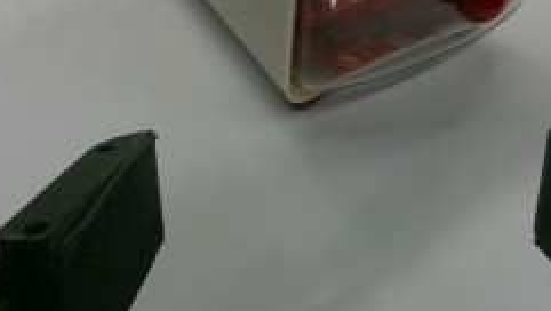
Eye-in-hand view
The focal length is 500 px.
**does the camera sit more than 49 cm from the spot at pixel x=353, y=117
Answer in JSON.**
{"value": false}

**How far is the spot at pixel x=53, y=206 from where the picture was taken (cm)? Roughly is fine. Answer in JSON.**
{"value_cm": 7}

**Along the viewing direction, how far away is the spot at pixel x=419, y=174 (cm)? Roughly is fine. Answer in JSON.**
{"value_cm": 18}

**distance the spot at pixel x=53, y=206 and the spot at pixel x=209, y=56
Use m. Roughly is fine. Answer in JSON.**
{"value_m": 0.16}

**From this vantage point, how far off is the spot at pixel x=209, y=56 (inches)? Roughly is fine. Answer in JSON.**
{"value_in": 9}

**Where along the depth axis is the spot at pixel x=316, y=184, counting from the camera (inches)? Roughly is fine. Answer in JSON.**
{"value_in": 7}

